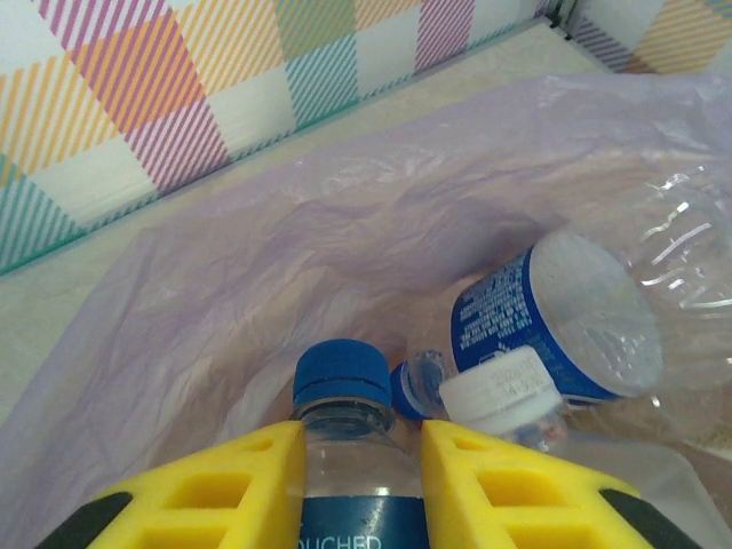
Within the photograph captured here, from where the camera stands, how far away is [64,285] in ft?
1.431

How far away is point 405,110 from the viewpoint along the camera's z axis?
538 millimetres

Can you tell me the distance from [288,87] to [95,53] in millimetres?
190

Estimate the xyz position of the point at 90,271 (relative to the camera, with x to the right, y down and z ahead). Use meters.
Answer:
(-0.267, -0.004, 0.443)

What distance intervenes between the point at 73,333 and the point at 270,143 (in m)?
0.289

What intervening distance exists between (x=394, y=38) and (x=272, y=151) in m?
0.191

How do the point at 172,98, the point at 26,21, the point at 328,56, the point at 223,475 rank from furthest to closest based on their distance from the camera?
the point at 328,56, the point at 172,98, the point at 26,21, the point at 223,475

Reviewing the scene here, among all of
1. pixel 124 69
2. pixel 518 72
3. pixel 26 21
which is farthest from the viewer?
pixel 518 72

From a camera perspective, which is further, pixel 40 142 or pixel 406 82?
pixel 406 82

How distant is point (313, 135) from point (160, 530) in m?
0.503

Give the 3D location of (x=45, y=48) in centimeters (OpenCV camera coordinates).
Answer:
(-23.2, -16.8, 32.8)

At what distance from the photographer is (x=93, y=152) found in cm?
41.3

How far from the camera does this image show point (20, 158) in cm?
37.9

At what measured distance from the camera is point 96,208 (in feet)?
1.517

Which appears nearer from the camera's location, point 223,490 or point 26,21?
point 223,490

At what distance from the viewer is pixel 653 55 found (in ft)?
1.893

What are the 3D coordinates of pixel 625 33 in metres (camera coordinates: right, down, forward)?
(0.355, -0.324, 0.594)

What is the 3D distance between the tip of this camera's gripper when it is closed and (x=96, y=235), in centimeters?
46.6

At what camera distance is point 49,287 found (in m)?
0.435

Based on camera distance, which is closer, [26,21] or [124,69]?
[26,21]

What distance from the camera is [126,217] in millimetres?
471

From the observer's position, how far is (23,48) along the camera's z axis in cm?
32.2

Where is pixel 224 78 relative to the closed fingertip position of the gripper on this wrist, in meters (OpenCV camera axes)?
(-0.131, -0.226, 0.339)

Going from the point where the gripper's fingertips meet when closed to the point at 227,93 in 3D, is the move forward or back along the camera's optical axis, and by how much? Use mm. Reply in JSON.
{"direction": "forward", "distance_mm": 353}

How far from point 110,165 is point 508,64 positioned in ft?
1.591

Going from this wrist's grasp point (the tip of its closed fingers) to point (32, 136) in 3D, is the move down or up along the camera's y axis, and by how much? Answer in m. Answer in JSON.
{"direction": "up", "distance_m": 0.152}

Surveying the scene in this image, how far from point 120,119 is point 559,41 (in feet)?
1.800
